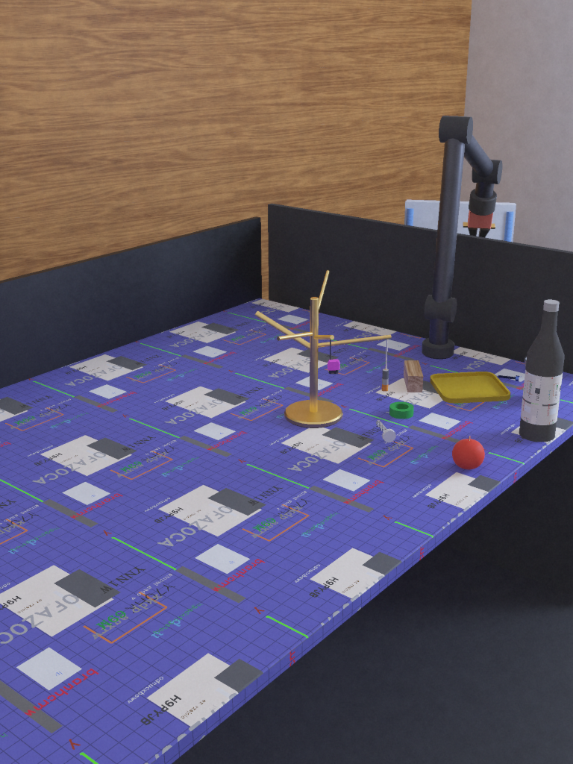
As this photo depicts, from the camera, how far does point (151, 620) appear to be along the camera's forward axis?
1.39 meters

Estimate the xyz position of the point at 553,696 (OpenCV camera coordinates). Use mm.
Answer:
(647, 760, 2208)

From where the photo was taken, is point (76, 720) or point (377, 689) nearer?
point (76, 720)

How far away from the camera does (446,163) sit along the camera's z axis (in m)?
2.27

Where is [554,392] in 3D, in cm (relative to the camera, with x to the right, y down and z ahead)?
(56.1, 2.3, 191.0)

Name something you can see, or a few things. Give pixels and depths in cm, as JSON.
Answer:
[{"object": "tray", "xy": [469, 387], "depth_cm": 222.3}, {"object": "block", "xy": [412, 376], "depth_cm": 218.9}]

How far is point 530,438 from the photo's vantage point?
6.409 ft

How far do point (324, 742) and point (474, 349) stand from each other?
44.03 inches

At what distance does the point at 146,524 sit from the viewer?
1645mm

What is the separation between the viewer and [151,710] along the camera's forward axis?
47.55 inches

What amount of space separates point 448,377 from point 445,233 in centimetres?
36.7

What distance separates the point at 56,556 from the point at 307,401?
0.76m

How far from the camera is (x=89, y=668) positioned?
1286 millimetres

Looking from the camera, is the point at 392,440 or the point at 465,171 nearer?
the point at 392,440

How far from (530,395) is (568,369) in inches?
20.50

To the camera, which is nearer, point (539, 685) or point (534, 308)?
point (539, 685)

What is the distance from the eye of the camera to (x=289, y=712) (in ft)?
7.08

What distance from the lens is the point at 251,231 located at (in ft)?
9.24
